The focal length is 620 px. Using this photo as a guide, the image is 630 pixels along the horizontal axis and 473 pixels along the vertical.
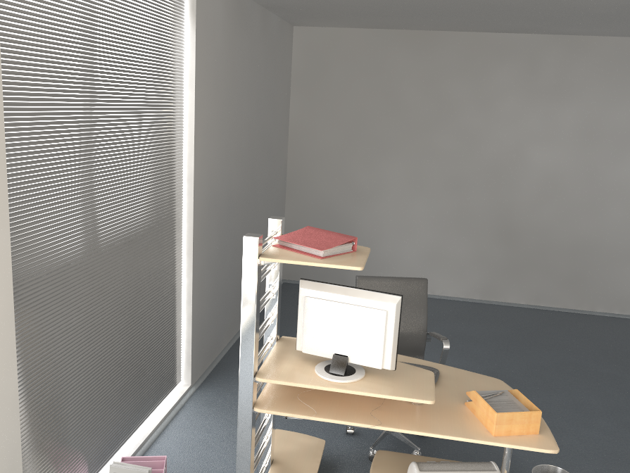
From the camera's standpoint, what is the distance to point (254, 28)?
5.50 meters

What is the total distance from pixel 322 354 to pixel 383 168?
14.4ft

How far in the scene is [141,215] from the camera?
371cm

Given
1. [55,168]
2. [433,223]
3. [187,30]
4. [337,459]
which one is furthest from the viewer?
[433,223]

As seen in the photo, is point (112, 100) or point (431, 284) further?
point (431, 284)

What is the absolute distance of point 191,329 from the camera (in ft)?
15.0

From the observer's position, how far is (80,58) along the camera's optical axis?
115 inches

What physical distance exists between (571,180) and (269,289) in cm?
480

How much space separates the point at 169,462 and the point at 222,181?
2191 millimetres

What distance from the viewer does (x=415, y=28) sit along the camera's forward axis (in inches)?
263

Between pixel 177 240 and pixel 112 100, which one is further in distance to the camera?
pixel 177 240

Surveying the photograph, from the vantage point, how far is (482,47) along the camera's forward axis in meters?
6.75

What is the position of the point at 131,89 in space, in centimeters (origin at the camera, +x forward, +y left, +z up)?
(345, 102, 82)

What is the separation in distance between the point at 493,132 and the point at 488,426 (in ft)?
15.2

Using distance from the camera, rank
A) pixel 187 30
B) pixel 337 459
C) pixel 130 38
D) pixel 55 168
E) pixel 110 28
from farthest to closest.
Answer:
pixel 187 30, pixel 337 459, pixel 130 38, pixel 110 28, pixel 55 168

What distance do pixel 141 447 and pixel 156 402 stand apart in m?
0.41

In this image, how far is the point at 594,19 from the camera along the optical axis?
5.44m

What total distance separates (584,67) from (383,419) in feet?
17.0

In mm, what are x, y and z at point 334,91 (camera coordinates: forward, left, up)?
(7105, -223, 1649)

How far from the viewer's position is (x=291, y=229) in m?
7.51

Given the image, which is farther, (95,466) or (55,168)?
(95,466)

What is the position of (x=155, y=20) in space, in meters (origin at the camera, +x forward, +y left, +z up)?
(3.67, 0.94, 1.27)

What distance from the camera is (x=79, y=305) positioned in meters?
3.09
